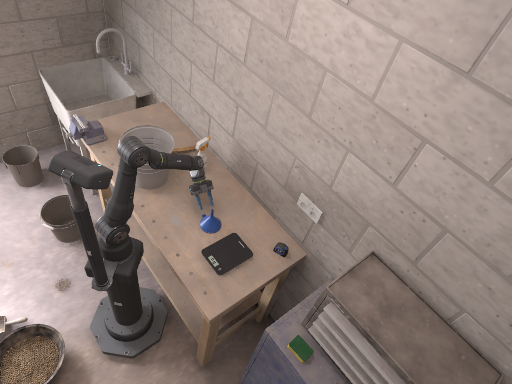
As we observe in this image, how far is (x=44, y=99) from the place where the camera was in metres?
2.931

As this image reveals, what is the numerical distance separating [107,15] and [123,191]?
6.424 feet

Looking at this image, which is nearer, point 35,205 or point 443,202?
point 443,202

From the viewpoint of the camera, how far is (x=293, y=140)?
163.9 centimetres

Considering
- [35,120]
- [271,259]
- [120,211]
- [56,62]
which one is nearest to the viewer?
[120,211]

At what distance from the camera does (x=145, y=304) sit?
7.602 ft

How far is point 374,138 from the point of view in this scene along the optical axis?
1292 millimetres

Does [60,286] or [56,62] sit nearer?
[60,286]

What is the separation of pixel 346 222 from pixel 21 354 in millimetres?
2010

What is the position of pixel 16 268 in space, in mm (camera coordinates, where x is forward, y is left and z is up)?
(2471, 1649, -527)

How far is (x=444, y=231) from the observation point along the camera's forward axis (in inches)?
48.00

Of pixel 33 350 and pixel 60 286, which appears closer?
pixel 33 350

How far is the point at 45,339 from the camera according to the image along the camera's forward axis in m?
2.167

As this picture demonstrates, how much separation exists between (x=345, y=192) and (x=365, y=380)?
718 mm

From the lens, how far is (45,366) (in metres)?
2.076

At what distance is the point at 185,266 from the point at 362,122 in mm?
1038

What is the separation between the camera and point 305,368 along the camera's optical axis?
148.9 centimetres

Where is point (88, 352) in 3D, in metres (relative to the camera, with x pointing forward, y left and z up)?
(2.203, 1.028, -0.985)

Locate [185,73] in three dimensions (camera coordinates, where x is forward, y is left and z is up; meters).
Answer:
(2.171, 0.427, 0.717)

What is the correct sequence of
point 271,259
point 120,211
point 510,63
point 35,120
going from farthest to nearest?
point 35,120
point 271,259
point 120,211
point 510,63

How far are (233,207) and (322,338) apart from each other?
84.9 centimetres

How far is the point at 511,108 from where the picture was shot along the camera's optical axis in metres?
0.929

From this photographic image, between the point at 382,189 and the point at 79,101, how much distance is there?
8.388ft
